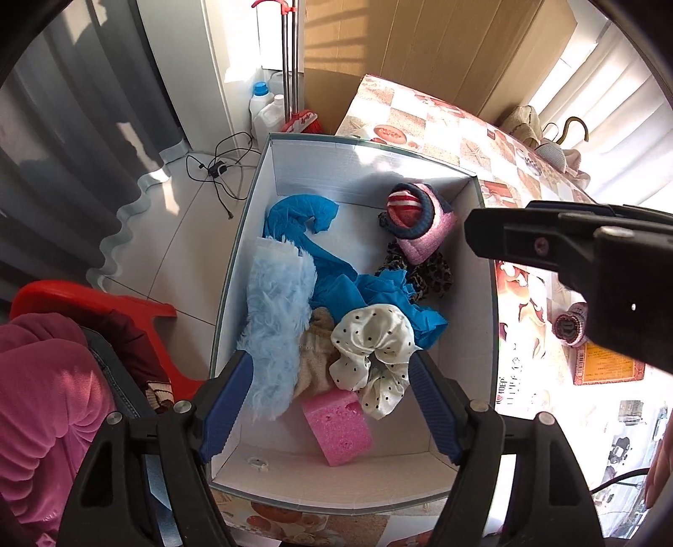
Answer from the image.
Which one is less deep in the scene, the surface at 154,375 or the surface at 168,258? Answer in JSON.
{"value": "surface at 154,375"}
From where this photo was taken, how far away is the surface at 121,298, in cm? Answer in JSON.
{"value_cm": 47.4}
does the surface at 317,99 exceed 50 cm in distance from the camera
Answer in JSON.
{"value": true}
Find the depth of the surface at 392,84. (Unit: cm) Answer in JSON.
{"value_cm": 36.8}
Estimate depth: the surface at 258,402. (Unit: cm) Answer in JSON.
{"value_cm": 16.2}
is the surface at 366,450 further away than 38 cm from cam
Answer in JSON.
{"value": false}
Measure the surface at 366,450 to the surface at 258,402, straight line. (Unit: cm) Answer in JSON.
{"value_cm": 11.5}
